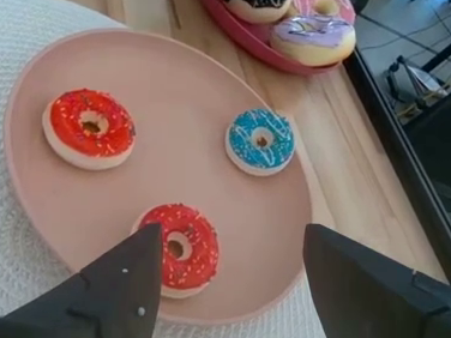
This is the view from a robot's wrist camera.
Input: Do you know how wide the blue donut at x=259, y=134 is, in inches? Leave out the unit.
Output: 1.8
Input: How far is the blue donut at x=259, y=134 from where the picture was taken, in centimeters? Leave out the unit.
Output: 27.1
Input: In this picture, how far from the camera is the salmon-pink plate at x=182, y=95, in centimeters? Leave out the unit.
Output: 28.0
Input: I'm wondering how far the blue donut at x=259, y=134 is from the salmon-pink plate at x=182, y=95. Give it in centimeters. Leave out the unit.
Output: 6.2
